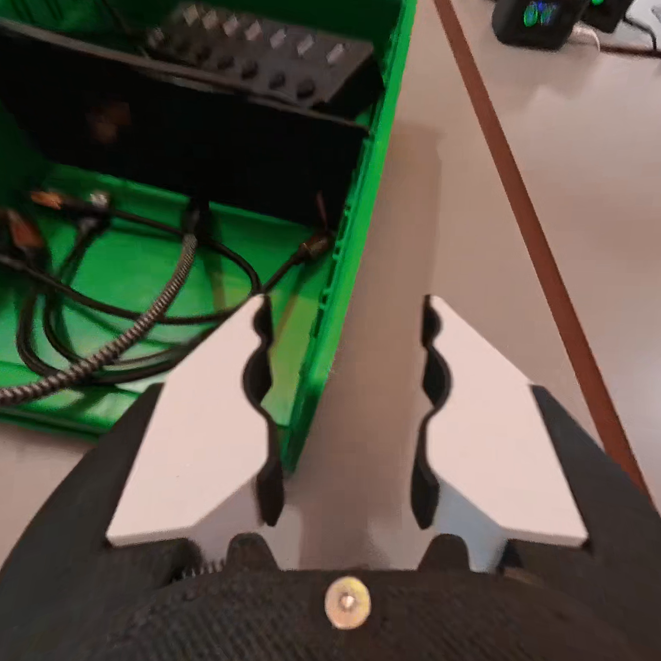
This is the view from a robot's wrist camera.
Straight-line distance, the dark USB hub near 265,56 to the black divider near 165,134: 87 millimetres.
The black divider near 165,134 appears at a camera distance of 208 millimetres.
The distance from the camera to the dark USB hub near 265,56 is 242 millimetres.
